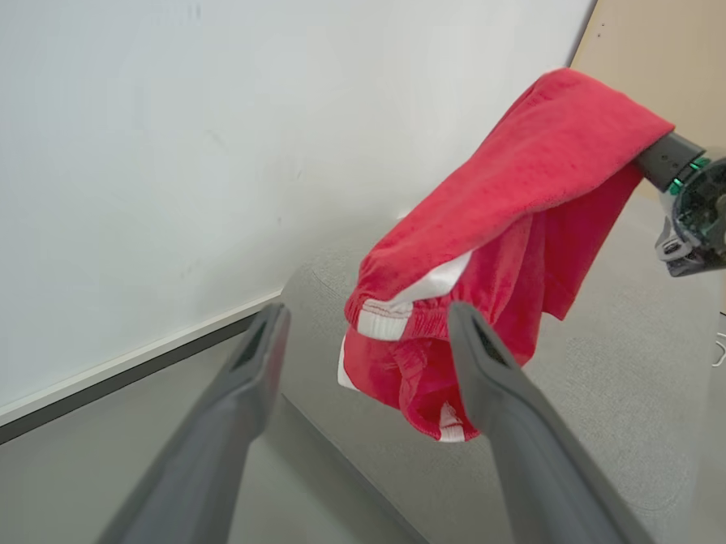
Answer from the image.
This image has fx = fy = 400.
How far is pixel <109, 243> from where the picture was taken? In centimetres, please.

~57.0 centimetres

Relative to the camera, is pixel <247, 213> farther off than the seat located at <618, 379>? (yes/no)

yes

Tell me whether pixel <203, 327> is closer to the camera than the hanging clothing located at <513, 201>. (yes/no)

no

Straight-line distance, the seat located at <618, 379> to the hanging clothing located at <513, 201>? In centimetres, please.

~40.9 centimetres

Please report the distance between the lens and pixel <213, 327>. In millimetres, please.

~808 millimetres

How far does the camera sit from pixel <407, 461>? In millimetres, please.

~472 millimetres

